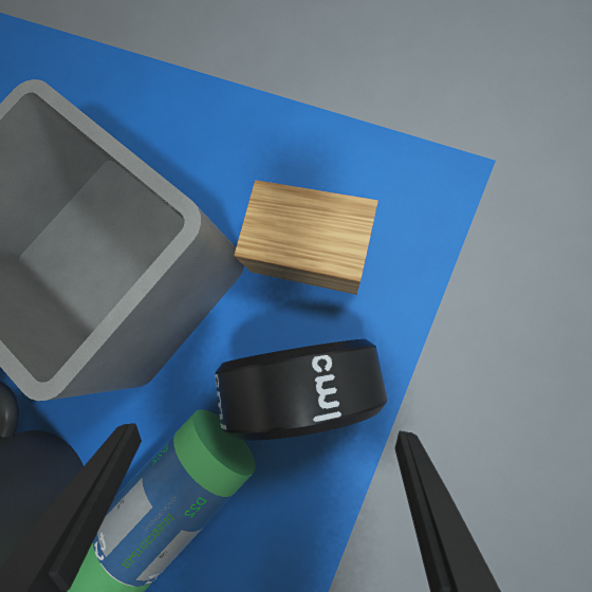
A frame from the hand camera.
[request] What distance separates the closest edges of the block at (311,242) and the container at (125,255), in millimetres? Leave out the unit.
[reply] 6
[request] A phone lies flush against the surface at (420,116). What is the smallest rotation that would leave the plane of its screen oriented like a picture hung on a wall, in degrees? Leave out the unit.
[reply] 90
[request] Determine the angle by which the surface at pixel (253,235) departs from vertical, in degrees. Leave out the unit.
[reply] 90
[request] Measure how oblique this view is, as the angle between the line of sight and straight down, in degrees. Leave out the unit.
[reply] 13
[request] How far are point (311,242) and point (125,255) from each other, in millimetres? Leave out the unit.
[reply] 140
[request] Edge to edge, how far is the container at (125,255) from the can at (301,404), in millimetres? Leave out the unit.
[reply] 43
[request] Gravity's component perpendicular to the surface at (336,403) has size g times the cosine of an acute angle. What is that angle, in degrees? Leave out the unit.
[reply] 26
